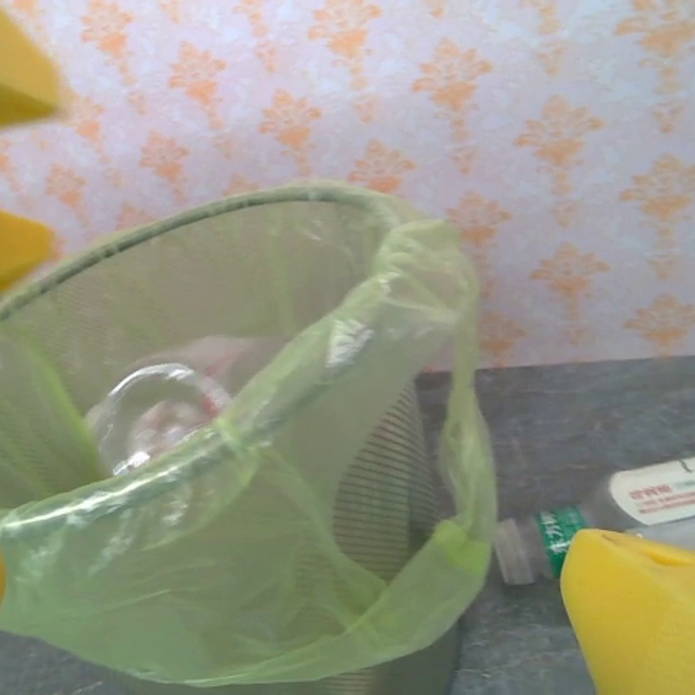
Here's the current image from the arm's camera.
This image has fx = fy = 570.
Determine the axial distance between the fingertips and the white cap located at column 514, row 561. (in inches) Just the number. 7.6
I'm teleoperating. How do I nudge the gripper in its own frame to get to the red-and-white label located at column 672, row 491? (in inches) right by 9.1 / down by 6.0 / forward by 7.6
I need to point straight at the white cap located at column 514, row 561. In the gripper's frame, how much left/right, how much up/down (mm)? right by 149 / down by 211
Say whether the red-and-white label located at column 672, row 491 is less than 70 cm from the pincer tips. Yes.
